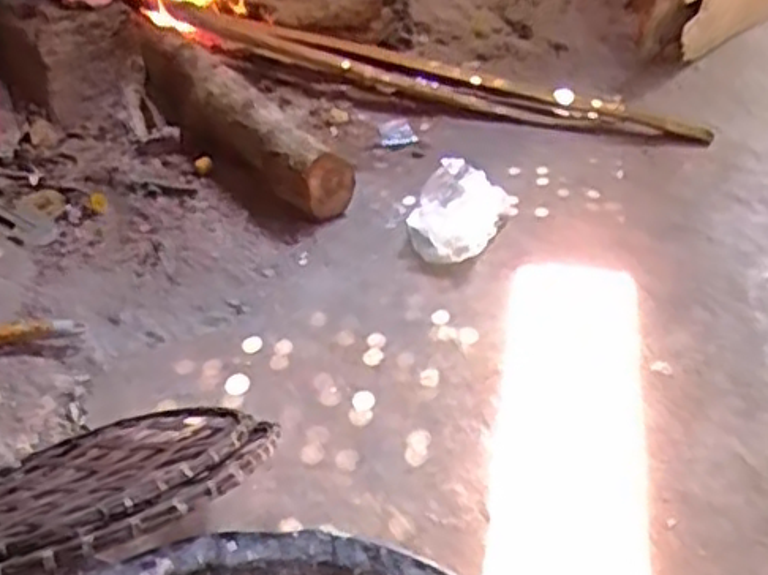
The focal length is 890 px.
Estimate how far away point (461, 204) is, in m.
1.06
